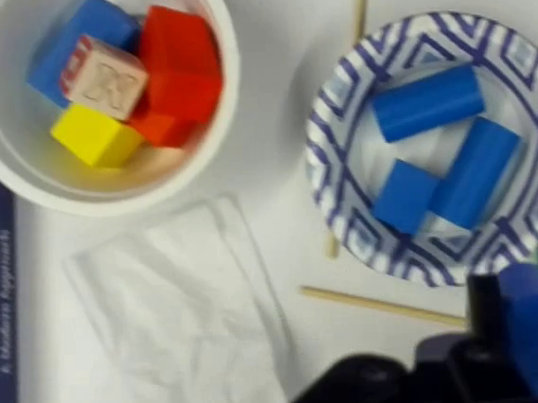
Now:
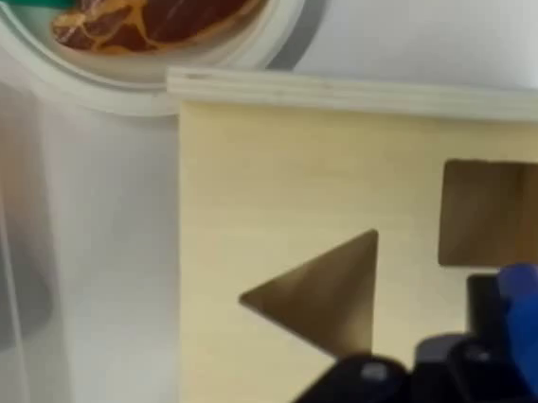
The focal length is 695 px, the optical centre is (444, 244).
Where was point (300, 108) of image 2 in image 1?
out of view
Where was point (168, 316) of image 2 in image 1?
out of view
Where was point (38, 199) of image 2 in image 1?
out of view
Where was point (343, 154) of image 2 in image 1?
out of view
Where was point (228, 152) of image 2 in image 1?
out of view
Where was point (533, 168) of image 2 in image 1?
out of view
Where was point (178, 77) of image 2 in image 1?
out of view
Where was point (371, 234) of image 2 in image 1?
out of view
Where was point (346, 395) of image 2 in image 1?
on the gripper
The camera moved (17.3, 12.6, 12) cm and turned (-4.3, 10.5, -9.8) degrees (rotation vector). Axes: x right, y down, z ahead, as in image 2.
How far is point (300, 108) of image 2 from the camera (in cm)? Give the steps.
Match in image 1: out of view, so can't triangulate
Depth ≈ 20.1 cm
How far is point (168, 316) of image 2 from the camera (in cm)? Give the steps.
Match in image 1: out of view, so can't triangulate
Depth ≈ 34.1 cm
